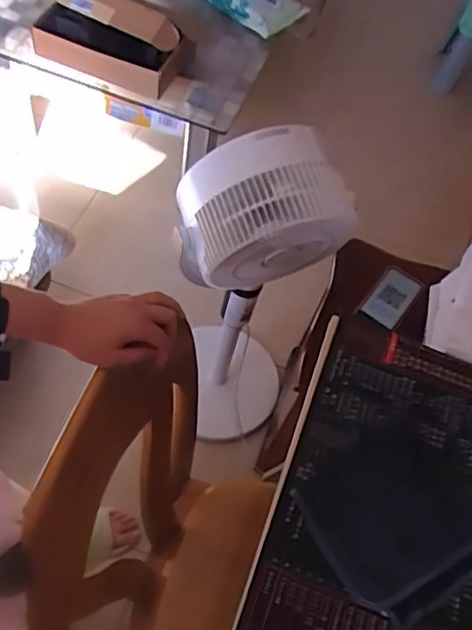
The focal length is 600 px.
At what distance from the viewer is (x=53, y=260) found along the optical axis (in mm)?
1308

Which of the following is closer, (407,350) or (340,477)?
(340,477)

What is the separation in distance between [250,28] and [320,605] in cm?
143.6

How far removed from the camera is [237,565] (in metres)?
0.92

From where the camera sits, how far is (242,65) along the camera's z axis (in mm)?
1691

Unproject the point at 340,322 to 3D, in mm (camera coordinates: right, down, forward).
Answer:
(150, 11, 862)

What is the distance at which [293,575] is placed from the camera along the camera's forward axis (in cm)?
66.0

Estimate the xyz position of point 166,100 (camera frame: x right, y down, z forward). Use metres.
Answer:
(-0.165, -0.506, 1.438)

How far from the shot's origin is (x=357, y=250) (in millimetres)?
1200

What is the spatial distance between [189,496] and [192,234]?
453 millimetres

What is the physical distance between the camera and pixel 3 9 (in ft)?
4.98

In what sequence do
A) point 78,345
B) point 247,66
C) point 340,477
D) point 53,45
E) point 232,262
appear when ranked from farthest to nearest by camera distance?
point 247,66 → point 53,45 → point 232,262 → point 340,477 → point 78,345

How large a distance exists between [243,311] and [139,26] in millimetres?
645

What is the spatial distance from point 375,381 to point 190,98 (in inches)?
37.01

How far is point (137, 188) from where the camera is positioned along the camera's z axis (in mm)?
1684

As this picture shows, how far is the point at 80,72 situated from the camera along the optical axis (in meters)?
1.45

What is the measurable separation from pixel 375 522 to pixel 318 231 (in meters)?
0.44

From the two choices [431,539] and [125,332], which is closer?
[125,332]

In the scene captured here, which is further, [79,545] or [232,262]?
[232,262]

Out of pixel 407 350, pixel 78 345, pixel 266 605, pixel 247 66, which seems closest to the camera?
pixel 78 345

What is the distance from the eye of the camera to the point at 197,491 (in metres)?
1.04

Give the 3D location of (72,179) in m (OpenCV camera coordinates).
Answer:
(-0.504, -0.416, 1.850)

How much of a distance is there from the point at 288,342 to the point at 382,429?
75.7 centimetres
